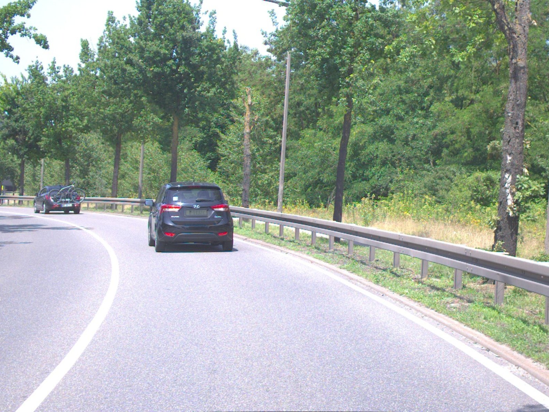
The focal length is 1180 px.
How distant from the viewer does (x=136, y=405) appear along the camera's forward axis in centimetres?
836

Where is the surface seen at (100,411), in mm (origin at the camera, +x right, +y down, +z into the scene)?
(-1219, 1426, 8257)

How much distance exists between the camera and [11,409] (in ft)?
27.2

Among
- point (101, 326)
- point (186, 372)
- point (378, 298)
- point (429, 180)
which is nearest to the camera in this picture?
point (186, 372)

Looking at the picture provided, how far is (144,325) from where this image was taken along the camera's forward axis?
13.3 metres

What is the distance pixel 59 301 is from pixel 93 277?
13.0 ft

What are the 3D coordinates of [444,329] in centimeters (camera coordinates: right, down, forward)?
(186, 133, 1280)

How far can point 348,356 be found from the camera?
35.6 ft

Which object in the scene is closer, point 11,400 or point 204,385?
point 11,400

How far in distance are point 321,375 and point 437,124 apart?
47068mm

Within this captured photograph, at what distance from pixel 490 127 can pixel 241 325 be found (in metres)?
38.9

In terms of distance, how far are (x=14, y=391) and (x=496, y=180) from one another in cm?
3811

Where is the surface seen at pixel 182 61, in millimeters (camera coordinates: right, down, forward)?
(-3870, -6034, 49670)

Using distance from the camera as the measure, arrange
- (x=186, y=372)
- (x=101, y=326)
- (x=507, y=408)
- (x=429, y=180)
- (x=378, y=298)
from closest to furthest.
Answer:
1. (x=507, y=408)
2. (x=186, y=372)
3. (x=101, y=326)
4. (x=378, y=298)
5. (x=429, y=180)

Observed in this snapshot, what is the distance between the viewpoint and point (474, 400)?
8598 millimetres

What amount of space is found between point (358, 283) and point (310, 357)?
809 cm

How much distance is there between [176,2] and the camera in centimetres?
5205

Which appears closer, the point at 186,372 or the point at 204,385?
the point at 204,385

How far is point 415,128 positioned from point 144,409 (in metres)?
49.8

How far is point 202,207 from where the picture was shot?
25.8 meters

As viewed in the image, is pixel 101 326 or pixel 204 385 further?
pixel 101 326

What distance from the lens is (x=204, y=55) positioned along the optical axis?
49737mm

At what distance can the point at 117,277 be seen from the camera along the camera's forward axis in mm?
19782
